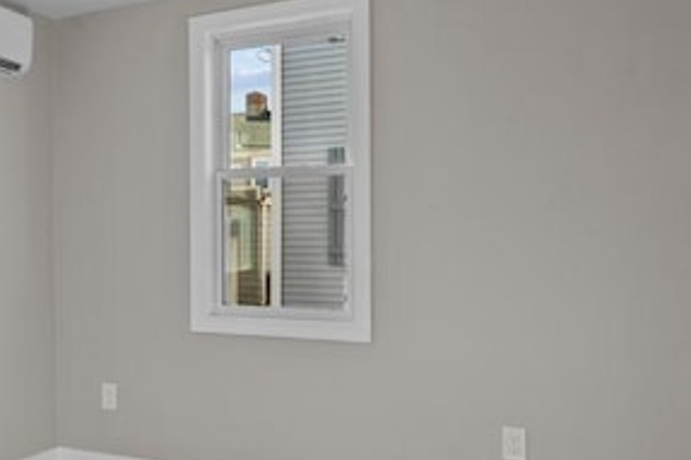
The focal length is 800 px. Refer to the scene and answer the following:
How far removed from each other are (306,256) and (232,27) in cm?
107

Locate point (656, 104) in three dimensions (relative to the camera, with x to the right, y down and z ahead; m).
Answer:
(1.02, -0.42, 3.03)

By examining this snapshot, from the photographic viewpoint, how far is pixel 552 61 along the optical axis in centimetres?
314

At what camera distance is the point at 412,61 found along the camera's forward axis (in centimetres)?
331

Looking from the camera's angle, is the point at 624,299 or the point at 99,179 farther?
the point at 99,179

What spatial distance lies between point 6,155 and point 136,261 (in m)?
0.79

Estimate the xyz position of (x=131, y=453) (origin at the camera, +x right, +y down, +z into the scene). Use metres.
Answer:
(-1.03, 1.08, 3.67)

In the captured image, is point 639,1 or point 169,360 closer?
point 639,1

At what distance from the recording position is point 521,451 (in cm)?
313

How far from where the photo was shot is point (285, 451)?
11.2 ft

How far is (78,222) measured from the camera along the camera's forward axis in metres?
3.81

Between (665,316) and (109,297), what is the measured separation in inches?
92.0

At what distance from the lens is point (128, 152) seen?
3.73 metres

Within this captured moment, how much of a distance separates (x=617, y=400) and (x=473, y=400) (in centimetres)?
49

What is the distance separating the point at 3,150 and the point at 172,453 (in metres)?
1.63

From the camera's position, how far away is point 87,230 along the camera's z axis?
149 inches

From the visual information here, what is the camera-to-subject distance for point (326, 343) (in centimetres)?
339

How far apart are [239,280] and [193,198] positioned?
0.43 meters

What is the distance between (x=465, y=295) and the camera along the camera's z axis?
3.22m

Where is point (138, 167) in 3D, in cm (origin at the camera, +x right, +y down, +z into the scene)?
(-99, -30, 372)
